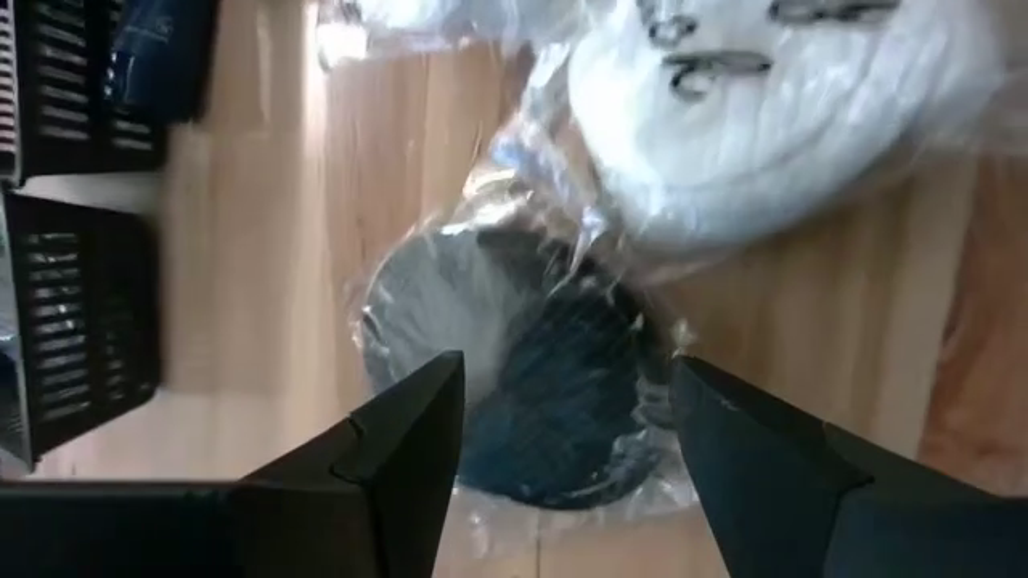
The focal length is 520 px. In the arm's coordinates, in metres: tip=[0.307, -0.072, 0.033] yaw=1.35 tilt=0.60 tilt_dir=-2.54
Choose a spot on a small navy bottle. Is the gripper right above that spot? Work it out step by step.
Small navy bottle: pixel (155, 82)
Where the gripper would land: (609, 370)
Gap right in the image ≈ -0.175 m
Gap up in the image ≈ 0.106 m
Image right, in the arm's axes = (cos(yaw), sin(yaw)) = (cos(1.35), sin(1.35)) = (0.219, 0.976)
Image up, in the arm's axes = (-sin(yaw), cos(yaw)) = (-0.976, 0.219)
Move = gap right * image right + gap up * image up = -0.175 * (0.219, 0.976) + 0.106 * (-0.976, 0.219) = (-0.142, -0.148) m
Target = tip + move = (0.307, -0.072) + (-0.142, -0.148) = (0.165, -0.220) m
Distance to move = sqrt((-0.142)^2 + (-0.148)^2) = 0.205 m
Lined up (within 0.02 m)? 0.205 >= 0.02, so no
